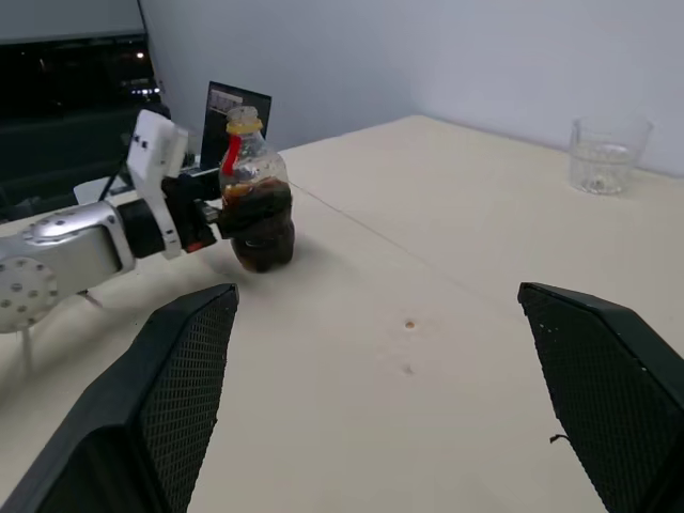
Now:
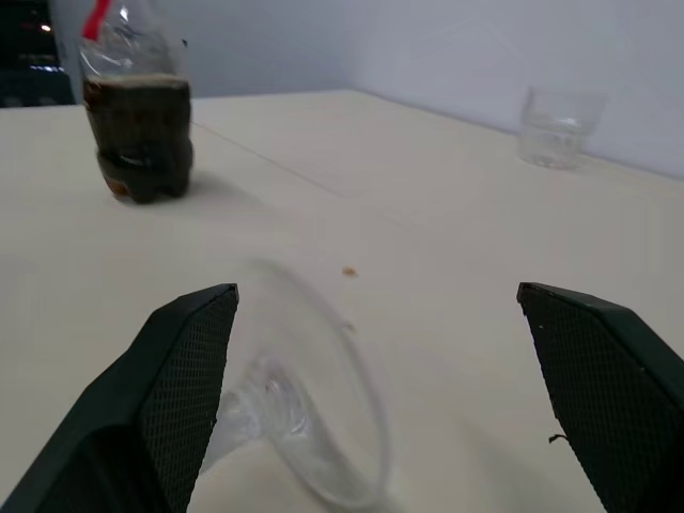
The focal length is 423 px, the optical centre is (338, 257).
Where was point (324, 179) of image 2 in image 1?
[393, 232]
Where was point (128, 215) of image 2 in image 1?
[256, 283]
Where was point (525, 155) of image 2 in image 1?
[576, 183]
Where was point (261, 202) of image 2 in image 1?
[345, 262]
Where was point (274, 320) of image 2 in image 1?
[360, 366]
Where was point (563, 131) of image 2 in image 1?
[610, 161]
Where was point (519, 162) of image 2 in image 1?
[570, 191]
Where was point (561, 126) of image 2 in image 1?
[608, 156]
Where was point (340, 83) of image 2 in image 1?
[406, 112]
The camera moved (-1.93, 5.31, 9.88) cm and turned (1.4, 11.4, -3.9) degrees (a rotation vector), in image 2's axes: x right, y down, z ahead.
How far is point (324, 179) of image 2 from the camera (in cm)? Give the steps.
Match in image 1: (393, 232)
Lens distortion: small
Without the rotation = (393, 232) rotated by (-1.4, -11.4, 3.9) degrees = (310, 243)
Shift in y = 243 - 179 = 64 px
Pixels from centre = 243 - 257 = -14 px
Depth = (focal length · move down - pixels from centre · move ahead) / shift = (423 · 5.31 - (-14) · 9.88) / 64 = (2246.13 - (-138.32)) / 64 = 2384.45 / 64 = 37.3 cm
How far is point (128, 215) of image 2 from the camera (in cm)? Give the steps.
Match in image 1: (256, 283)
Lens distortion: small
Without the rotation = (256, 283) rotated by (-1.4, -11.4, 3.9) degrees = (162, 286)
Shift in y = 286 - 215 = 71 px
Pixels from centre = 286 - 257 = 29 px
Depth = (focal length · move down - pixels from centre · move ahead) / shift = (423 · 5.31 - 29 · 9.88) / 71 = (2246.13 - 286.52) / 71 = 1959.61 / 71 = 27.6 cm
